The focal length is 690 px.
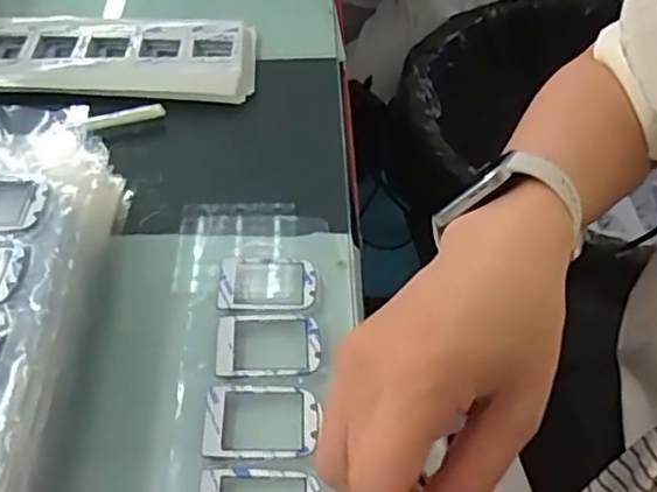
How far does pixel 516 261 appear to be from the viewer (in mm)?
271

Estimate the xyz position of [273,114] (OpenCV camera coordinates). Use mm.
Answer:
(-39, -93, 486)

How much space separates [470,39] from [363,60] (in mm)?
164

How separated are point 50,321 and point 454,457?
0.168m

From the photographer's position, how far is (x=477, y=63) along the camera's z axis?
3.149 feet

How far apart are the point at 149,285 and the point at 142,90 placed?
16.1cm

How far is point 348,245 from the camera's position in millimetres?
393

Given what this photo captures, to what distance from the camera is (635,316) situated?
38.6cm

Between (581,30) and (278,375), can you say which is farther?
(581,30)

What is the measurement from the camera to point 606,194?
0.368m

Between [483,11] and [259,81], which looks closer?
[259,81]

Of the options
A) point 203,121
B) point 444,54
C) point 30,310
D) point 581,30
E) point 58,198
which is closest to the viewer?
point 30,310

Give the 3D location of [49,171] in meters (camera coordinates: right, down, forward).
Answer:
(-0.137, -0.036, 0.329)

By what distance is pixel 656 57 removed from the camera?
0.353 m

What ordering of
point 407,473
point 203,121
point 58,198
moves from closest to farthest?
point 407,473, point 58,198, point 203,121

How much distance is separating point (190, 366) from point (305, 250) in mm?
100

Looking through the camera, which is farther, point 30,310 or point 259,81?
point 259,81

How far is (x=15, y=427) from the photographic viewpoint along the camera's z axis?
9.75 inches

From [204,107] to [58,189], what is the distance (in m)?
0.168

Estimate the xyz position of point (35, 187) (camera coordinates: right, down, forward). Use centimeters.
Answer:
(-13.9, -2.8, 31.9)

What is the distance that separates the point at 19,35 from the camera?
50.5 centimetres

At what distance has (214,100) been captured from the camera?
468 millimetres

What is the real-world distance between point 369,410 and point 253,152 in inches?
11.19
